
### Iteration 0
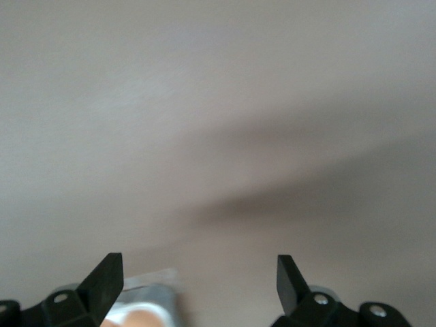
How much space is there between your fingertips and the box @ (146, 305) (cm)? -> About 12.7cm.

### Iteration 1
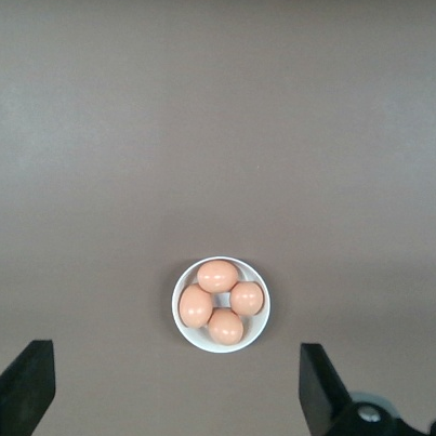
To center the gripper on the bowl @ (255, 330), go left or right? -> Right.
